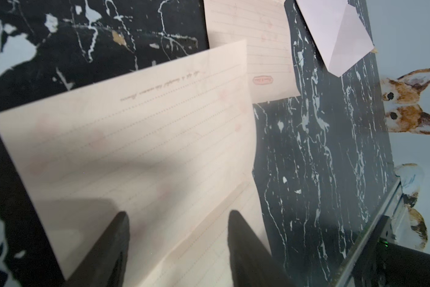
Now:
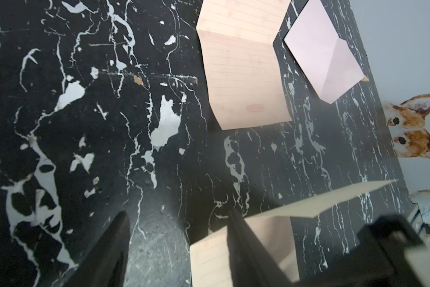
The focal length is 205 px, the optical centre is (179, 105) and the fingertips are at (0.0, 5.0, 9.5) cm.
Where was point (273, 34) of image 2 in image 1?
out of view
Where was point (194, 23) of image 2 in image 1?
out of view
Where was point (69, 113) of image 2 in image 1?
[11, 83]
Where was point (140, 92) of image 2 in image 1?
[121, 55]
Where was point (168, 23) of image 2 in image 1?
out of view
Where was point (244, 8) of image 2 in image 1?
out of view
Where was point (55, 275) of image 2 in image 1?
out of view
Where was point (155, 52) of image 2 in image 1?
[143, 0]
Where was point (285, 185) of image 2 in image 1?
[289, 167]
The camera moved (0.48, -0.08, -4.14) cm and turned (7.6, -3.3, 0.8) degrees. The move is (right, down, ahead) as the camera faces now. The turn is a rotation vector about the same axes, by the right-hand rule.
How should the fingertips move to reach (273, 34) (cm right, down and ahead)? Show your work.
In image 1: out of view, so can't triangulate
Depth by eye ≈ 27.5 cm
Right of the camera ≈ 12.6 cm
Down from the camera ≈ -9.0 cm
From the fingertips = (right, down, depth) − fingertips = (12.6, -9.0, 27.5) − (0.0, 5.0, 9.5) = (12.6, -14.0, 18.0) cm
Is that point where the fingertips would close? no
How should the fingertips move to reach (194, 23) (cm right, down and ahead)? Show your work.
In image 1: out of view, so can't triangulate
Depth by eye ≈ 21.4 cm
Right of the camera ≈ 1.6 cm
Down from the camera ≈ -8.0 cm
From the fingertips = (right, down, depth) − fingertips = (1.6, -8.0, 21.4) − (0.0, 5.0, 9.5) = (1.6, -13.0, 11.9) cm
Is that point where the fingertips would close? no
